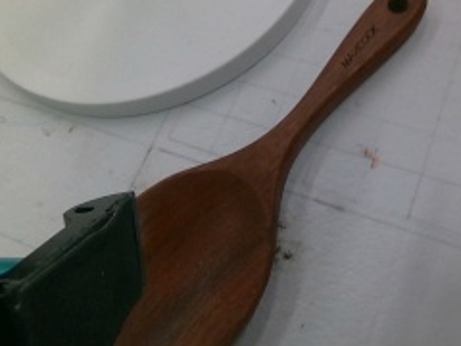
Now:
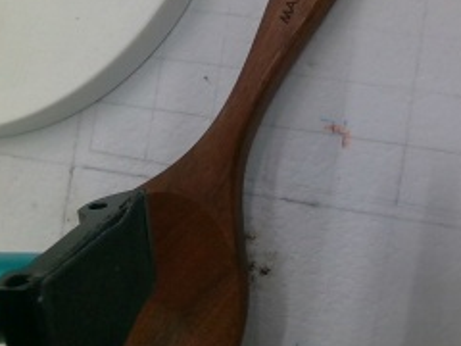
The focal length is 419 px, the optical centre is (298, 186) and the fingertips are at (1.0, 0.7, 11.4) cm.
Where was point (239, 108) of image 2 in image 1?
[297, 120]
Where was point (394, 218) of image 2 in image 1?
[405, 230]
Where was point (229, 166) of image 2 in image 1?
[280, 159]
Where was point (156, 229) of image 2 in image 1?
[207, 203]
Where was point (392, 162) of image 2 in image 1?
[409, 185]
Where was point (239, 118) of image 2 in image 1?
[295, 126]
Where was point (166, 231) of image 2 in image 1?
[216, 204]
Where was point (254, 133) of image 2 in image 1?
[305, 141]
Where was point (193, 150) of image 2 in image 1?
[254, 144]
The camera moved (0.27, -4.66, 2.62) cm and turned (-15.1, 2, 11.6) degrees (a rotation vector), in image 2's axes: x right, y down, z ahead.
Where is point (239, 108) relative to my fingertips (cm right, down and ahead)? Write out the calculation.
Same point in image 1: (297, 120)
Lens distortion: small
Corrected for the turn = (297, 120) rotated by (15.1, -2, -11.6) degrees = (256, 3)
Shift in y = 3 - 108 = -105 px
Pixels from centre = 3 - 186 = -183 px
Depth = (focal length * move down - pixels from centre * move ahead) / shift = (419 * (-4.66) - (-183) * 2.62) / (-105) = (-1952.54 - (-479.46)) / (-105) = -1473.08 / (-105) = 14.0 cm
Right of the camera = (x - centre x) * depth / focal length = (239 - 298) * 14.0 / 419 = -2.0 cm
Down from the camera = (y - centre y) * depth / focal length = (108 - 186) * 14.0 / 419 = -2.6 cm
From the fingertips = (right, down, depth) - fingertips = (-2.0, -2.6, 14.0) - (1.0, 0.7, 11.4) = (-3.0, -3.3, 2.6) cm
Between the fingers? no
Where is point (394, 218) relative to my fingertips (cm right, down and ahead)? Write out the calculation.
Same point in image 1: (405, 230)
Lens distortion: small
Corrected for the turn = (405, 230) rotated by (15.1, -2, -11.6) degrees = (386, 98)
Shift in y = 98 - 218 = -120 px
Pixels from centre = 98 - 186 = -88 px
Depth = (focal length * move down - pixels from centre * move ahead) / shift = (419 * (-4.66) - (-88) * 2.62) / (-120) = (-1952.54 - (-230.56)) / (-120) = -1721.98 / (-120) = 14.3 cm
Right of the camera = (x - centre x) * depth / focal length = (394 - 298) * 14.3 / 419 = 3.3 cm
Down from the camera = (y - centre y) * depth / focal length = (218 - 186) * 14.3 / 419 = 1.1 cm
From the fingertips = (right, down, depth) - fingertips = (3.3, 1.1, 14.3) - (1.0, 0.7, 11.4) = (2.3, 0.4, 2.9) cm
Between the fingers? no
